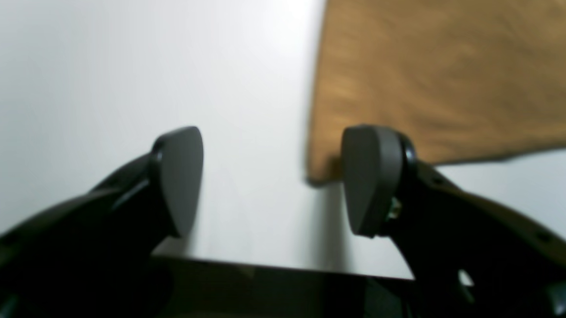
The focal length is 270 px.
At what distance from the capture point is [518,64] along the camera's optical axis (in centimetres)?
13.0

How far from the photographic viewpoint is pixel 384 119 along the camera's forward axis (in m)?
0.13

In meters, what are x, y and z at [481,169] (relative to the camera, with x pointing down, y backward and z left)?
(0.005, -0.132, -0.098)

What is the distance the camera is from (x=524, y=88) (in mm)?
130

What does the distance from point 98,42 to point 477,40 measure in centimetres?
18.6

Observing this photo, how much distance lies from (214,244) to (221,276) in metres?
0.02

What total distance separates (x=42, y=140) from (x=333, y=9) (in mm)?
158

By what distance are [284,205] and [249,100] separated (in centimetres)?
5.4

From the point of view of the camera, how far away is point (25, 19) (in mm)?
129

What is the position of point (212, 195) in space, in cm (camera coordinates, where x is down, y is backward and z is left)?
(1.8, -13.0, 3.5)

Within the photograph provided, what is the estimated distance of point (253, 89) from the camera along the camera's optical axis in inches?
5.07

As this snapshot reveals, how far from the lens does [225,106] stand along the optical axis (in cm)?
12.9

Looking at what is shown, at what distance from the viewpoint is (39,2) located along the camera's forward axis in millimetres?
129

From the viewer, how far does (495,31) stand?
129 mm

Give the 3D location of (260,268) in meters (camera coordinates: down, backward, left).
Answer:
(0.054, -0.132, 0.011)

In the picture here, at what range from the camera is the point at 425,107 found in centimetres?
12.9

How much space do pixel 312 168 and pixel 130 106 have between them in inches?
3.71

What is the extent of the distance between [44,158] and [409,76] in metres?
0.18
